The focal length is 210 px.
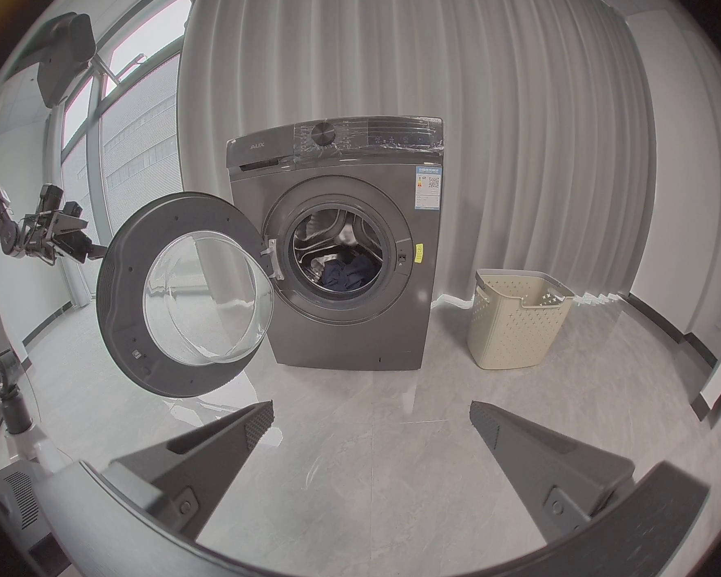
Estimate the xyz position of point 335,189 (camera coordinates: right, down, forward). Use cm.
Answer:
(-6.6, -25.9, 52.8)

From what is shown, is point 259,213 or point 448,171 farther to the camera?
point 448,171

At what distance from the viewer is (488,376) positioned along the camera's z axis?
72.3 cm

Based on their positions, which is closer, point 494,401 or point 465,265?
point 494,401

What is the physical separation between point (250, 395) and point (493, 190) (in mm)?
1501

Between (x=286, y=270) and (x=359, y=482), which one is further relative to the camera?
(x=286, y=270)

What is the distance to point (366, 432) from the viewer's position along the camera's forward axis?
1.882 ft

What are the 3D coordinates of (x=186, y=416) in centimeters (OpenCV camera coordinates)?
(-65.9, 47.3, 57.9)

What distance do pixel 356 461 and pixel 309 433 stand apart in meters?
0.174

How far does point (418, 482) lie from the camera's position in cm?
42.0

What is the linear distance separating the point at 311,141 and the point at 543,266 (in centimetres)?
146.6

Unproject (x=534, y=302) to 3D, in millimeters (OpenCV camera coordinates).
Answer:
(824, 60, 827)

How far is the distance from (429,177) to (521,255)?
3.342 feet

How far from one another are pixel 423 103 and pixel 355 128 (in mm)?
686

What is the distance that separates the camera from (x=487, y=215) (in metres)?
1.025

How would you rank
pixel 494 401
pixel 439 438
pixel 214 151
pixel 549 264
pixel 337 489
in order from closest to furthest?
pixel 337 489
pixel 439 438
pixel 494 401
pixel 214 151
pixel 549 264

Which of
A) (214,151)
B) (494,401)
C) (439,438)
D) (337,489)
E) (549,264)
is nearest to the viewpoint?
(337,489)

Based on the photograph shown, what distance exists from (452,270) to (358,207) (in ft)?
2.922

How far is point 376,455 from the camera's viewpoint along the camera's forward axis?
50.3 centimetres

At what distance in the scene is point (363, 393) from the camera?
2.340 feet

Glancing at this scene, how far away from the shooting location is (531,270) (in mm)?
1112

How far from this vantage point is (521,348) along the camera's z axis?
680 mm

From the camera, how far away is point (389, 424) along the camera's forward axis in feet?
1.945
